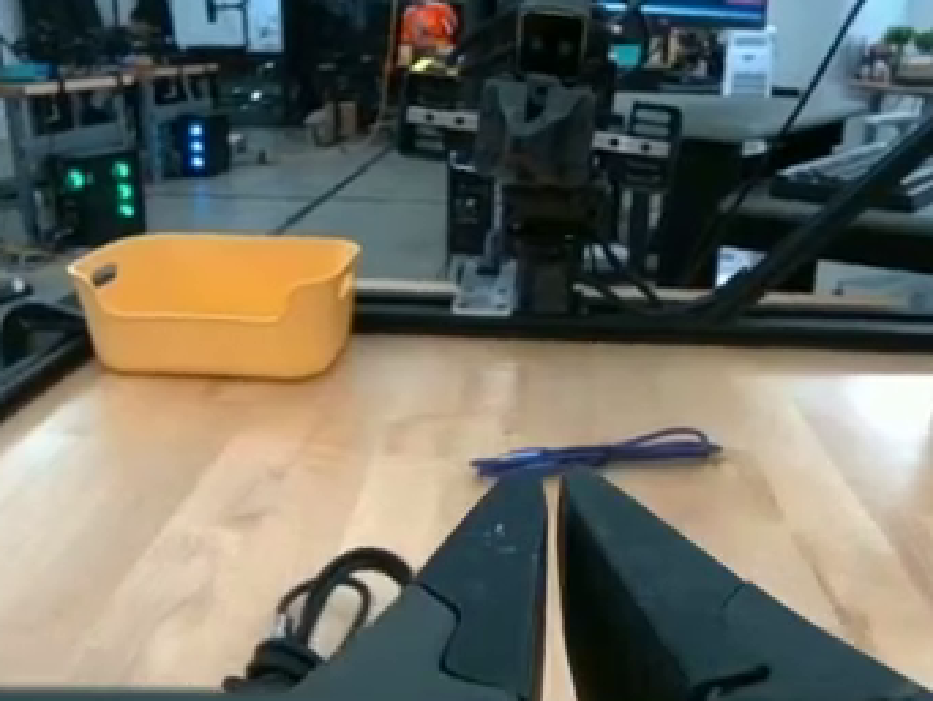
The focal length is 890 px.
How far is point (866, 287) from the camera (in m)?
0.960
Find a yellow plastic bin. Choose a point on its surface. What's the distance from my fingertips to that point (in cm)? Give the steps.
Where the fingertips would meet: pixel (550, 517), depth ≈ 11.0 cm
Yellow plastic bin: pixel (197, 325), depth ≈ 63.8 cm
Ahead = object depth - fingertip depth = 63.8 - 11.0 = 52.8 cm
Right of the fingertips ≈ -20.5 cm
Down from the fingertips ≈ -4.6 cm
Total distance = sqrt(ahead^2 + right^2 + down^2) = sqrt(52.8^2 + (-20.5)^2 + (-4.6)^2) = 56.8 cm
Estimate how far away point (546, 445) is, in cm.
55.7
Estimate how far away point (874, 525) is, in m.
0.469
